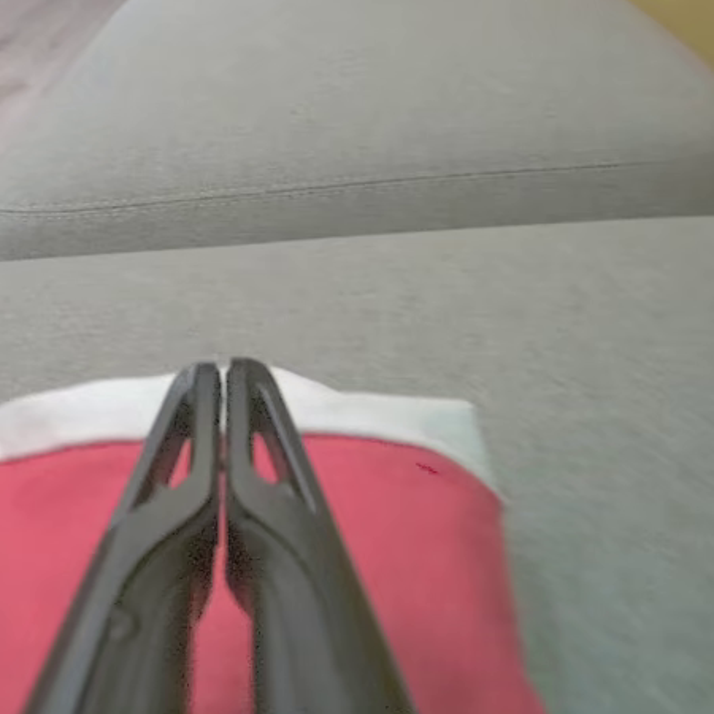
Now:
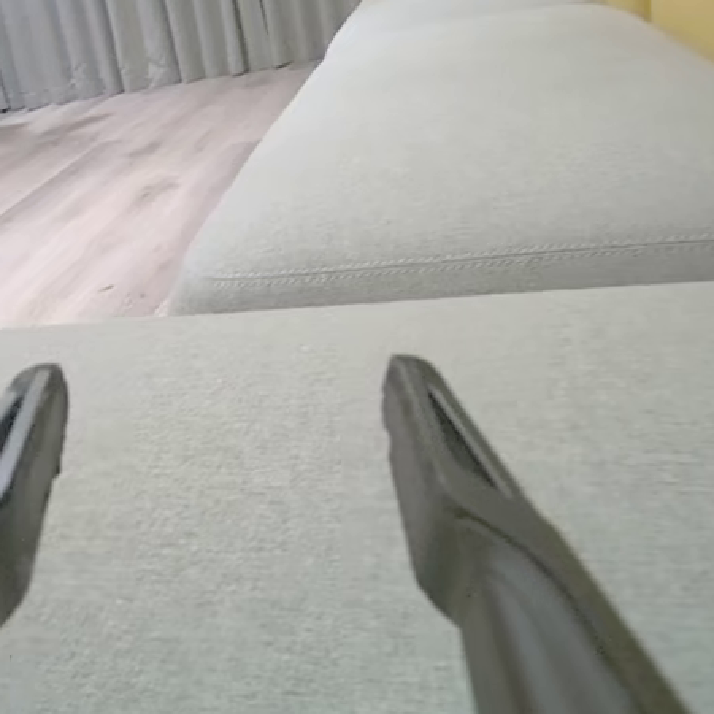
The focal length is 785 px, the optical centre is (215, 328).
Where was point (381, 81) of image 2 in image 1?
out of view
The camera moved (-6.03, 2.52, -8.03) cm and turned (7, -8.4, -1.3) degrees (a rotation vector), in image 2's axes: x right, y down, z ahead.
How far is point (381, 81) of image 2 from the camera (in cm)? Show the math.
Match in image 1: out of view, so can't triangulate
Estimated depth ~ 102.6 cm
